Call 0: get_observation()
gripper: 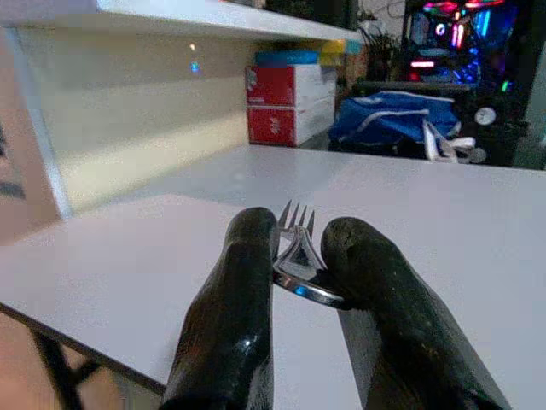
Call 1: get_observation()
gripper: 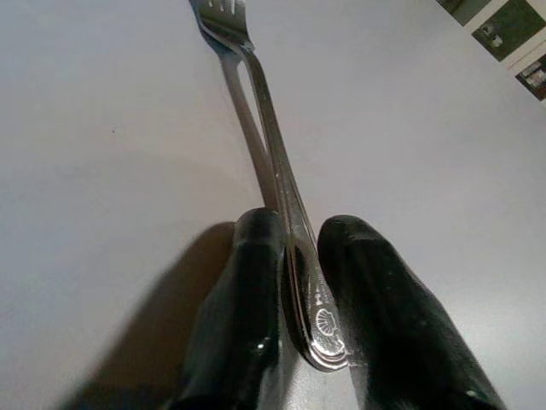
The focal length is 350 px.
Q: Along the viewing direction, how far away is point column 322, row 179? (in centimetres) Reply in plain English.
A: Point column 322, row 179 appears at a camera distance of 13.6 cm.
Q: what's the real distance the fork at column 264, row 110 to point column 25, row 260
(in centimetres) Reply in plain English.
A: The real-world distance between the fork at column 264, row 110 and point column 25, row 260 is approximately 9.3 cm.
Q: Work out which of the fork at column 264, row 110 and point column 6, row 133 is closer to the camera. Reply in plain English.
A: Looking at the fork at column 264, row 110 and point column 6, row 133, what sits nearer the lens is point column 6, row 133.
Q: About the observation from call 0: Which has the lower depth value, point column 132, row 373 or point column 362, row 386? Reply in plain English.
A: Comparing point column 132, row 373 and point column 362, row 386, the smaller distance from the camera belongs to point column 362, row 386.
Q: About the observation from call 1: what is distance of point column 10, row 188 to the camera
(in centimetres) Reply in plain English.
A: Point column 10, row 188 has a depth from the camera of 8.1 cm.
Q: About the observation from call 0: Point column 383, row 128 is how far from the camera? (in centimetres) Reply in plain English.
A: The range from the camera to point column 383, row 128 is 83.0 cm.
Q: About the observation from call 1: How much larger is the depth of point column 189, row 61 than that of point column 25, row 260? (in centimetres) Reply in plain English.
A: The depth offset of point column 189, row 61 relative to point column 25, row 260 is 6.3 cm.
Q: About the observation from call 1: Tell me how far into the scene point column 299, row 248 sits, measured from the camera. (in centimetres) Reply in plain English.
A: The distance from the camera to point column 299, row 248 is 10.9 cm.
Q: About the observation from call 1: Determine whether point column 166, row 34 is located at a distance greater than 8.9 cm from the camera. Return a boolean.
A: True
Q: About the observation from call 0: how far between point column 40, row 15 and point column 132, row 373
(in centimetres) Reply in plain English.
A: Point column 40, row 15 and point column 132, row 373 sit about 40.8 cm from each other.
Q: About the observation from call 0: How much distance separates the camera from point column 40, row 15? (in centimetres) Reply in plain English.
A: In camera coordinates, point column 40, row 15 has a depth of 40.0 cm.
